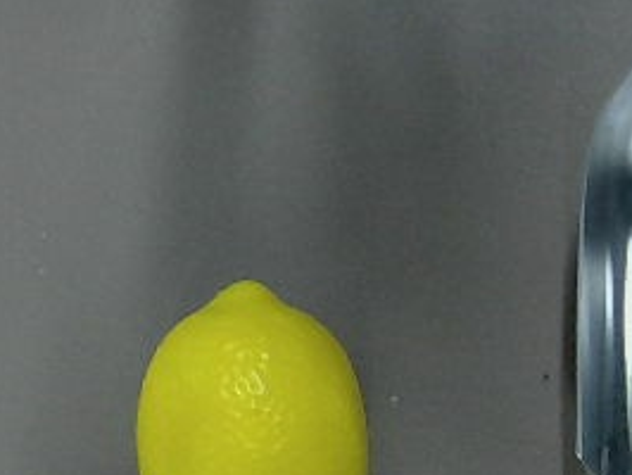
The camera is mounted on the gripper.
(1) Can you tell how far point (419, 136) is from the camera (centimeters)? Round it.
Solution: Approx. 35 centimeters.
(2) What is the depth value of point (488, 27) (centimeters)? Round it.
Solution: Approx. 36 centimeters.
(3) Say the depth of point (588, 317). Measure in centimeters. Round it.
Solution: Approx. 33 centimeters.
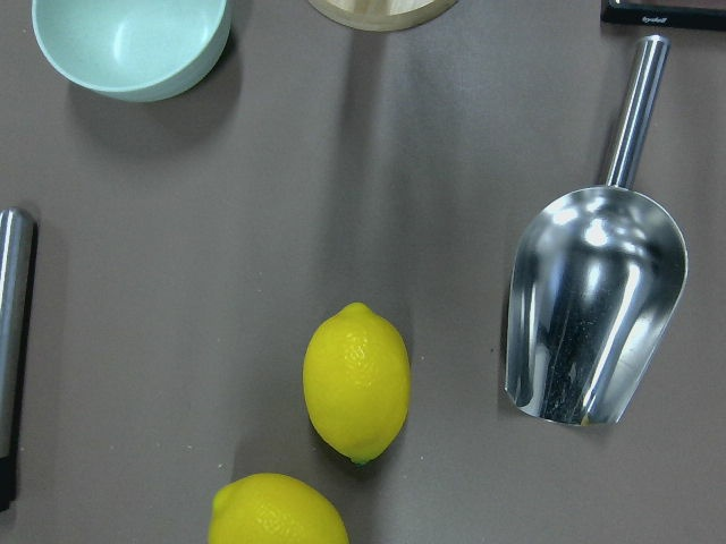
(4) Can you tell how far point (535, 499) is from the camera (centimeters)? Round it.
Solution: Approx. 33 centimeters.
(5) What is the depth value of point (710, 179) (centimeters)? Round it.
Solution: Approx. 35 centimeters.
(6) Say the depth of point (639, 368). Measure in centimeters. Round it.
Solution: Approx. 31 centimeters.
